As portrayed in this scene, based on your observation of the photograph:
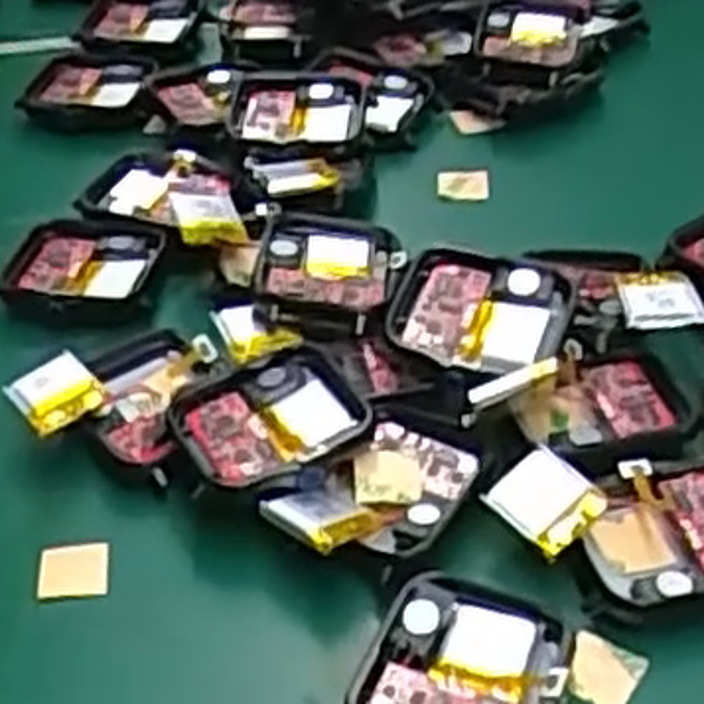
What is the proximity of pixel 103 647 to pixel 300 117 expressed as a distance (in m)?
0.194

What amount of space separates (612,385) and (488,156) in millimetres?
132

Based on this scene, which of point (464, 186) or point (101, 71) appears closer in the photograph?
point (464, 186)

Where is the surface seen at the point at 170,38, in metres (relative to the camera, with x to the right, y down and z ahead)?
(-0.068, -0.117, 0.501)

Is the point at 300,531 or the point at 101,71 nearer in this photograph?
the point at 300,531

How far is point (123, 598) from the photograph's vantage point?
0.994 ft

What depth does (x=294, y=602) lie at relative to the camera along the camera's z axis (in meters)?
0.297

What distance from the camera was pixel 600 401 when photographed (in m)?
0.328

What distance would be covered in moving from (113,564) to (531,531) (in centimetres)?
9.5

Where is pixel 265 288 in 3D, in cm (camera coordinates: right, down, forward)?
(-2.2, -1.6, 34.6)

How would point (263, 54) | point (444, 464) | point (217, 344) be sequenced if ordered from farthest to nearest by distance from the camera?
point (263, 54)
point (217, 344)
point (444, 464)

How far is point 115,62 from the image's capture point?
0.478 m

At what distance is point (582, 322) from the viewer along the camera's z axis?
0.338m

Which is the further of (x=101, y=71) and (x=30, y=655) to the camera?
(x=101, y=71)

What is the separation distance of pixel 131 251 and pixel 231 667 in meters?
0.147

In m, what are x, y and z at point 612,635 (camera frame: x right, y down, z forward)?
(0.054, 0.059, 0.283)

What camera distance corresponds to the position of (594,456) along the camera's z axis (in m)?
0.308

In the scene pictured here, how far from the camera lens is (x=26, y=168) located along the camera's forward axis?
1.471 feet

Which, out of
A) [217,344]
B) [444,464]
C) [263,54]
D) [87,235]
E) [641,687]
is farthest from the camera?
[263,54]

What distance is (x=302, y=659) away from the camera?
284 millimetres

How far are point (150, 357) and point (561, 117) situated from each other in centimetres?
17.5

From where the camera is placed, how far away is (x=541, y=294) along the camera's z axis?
1.116ft

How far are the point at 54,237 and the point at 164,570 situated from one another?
0.128m
